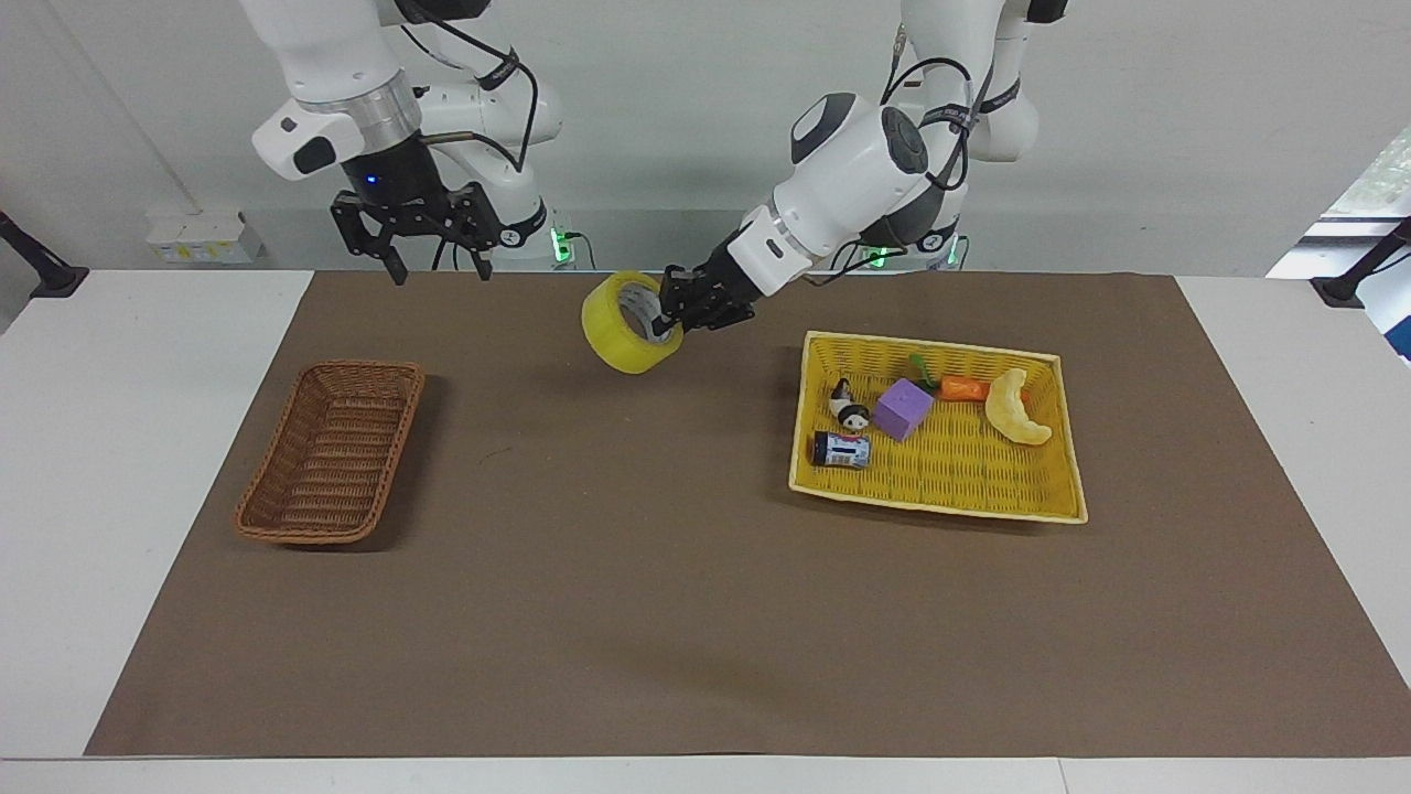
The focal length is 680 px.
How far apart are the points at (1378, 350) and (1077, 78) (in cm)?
86.0
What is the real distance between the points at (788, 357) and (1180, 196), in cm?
151.4
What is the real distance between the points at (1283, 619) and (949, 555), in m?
0.432
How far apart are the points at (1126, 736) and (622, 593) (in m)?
0.628
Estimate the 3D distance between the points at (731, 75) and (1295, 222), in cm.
170.2
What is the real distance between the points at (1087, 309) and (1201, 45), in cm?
87.0
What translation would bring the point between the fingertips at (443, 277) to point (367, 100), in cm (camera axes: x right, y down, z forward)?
1.3, -10.4, -18.5
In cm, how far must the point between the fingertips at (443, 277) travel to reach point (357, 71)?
23.2
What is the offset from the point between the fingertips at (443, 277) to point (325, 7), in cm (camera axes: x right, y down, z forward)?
0.9, -14.7, -23.6
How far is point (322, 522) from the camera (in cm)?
92.9
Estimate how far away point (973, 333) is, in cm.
116.3
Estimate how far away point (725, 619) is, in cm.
87.4
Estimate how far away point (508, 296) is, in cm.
121.1
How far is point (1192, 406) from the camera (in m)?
1.082
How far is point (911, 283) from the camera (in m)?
1.236
